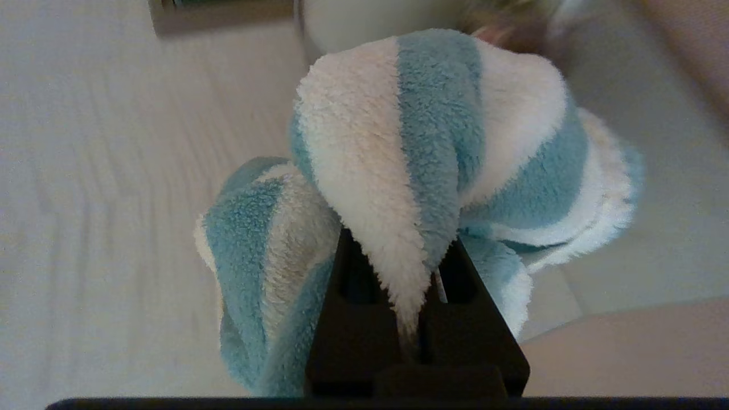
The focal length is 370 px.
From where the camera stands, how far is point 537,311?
29.4 cm

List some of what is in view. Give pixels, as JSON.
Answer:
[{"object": "tabletop", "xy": [114, 171]}, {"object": "cloth", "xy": [410, 142]}]

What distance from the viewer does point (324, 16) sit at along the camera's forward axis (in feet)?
0.780

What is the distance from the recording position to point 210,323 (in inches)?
10.11

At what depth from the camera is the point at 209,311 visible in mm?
259
